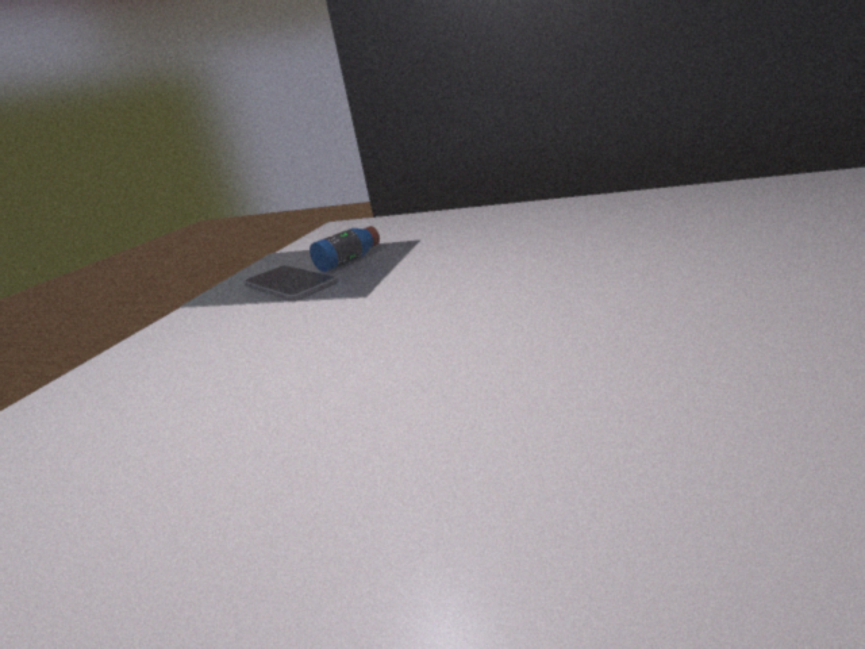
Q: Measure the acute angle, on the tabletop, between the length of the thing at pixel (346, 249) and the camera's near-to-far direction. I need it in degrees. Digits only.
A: 47
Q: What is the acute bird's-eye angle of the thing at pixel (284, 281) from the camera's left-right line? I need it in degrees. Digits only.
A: 46
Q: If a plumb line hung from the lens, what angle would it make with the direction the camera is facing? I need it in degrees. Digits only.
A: 66
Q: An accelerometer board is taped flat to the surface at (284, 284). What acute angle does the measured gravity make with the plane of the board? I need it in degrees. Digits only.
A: 90
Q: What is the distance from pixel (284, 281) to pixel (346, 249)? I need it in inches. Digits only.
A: 4
